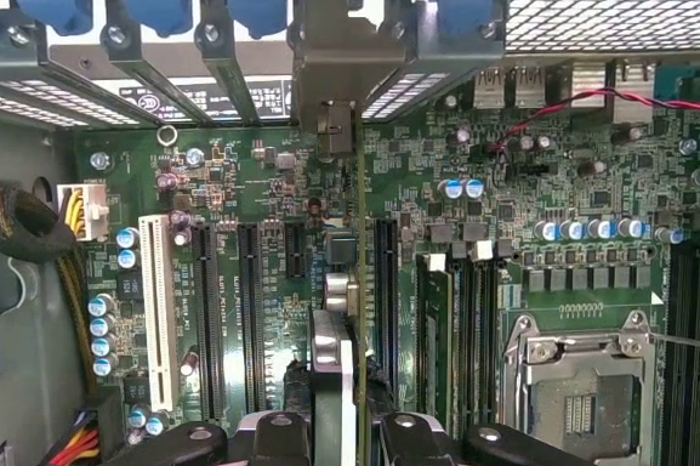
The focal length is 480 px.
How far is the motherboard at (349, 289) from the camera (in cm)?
22.7
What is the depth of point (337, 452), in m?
0.133
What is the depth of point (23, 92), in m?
0.128
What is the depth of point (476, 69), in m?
0.117
